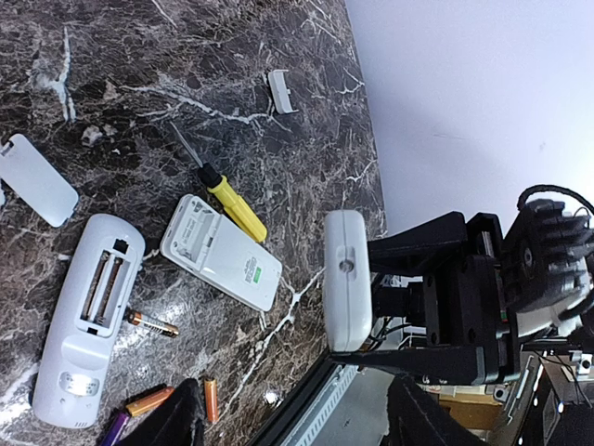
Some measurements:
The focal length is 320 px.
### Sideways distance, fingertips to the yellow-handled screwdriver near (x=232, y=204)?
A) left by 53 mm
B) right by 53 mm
A) left by 53 mm

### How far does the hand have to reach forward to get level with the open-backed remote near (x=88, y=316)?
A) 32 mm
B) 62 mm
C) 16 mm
B) 62 mm

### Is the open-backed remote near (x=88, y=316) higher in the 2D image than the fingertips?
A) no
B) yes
B) yes

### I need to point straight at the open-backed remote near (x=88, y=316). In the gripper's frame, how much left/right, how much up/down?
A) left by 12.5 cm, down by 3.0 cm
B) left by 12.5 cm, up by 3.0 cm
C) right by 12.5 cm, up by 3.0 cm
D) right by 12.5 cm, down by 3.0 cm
A) left by 12.5 cm, down by 3.0 cm

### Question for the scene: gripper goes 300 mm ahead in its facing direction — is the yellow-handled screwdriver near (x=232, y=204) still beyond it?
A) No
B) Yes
A) No

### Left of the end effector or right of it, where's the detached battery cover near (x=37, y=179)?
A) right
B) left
B) left

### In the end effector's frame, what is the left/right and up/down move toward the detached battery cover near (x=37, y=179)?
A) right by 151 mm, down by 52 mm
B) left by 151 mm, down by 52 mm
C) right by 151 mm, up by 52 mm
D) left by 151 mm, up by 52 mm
D) left by 151 mm, up by 52 mm

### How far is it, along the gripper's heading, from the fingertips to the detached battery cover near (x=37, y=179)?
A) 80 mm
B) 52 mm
A) 80 mm

